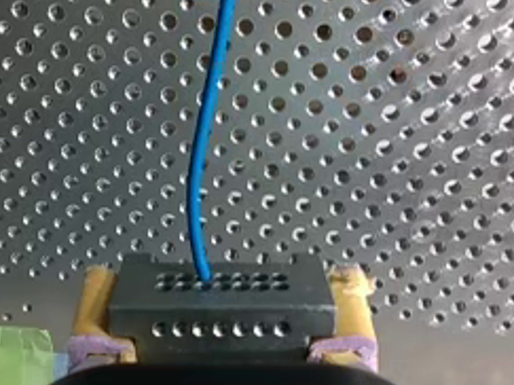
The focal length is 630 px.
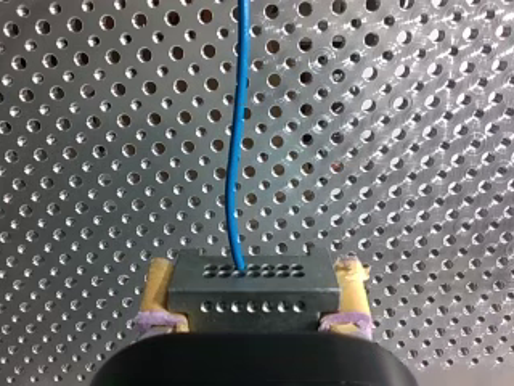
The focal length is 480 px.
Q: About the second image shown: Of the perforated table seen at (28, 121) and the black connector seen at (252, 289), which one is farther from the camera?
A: perforated table
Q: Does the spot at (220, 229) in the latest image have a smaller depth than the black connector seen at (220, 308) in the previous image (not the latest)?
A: No
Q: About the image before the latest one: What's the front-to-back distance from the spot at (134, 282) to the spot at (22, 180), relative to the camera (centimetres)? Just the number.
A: 25.3
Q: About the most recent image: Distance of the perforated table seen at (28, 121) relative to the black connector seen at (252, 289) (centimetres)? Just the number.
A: 25.8
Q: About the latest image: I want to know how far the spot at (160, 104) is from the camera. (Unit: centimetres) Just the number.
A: 31.3
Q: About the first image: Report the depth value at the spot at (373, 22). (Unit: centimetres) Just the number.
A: 32.2
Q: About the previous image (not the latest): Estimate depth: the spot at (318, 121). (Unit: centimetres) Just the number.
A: 34.8
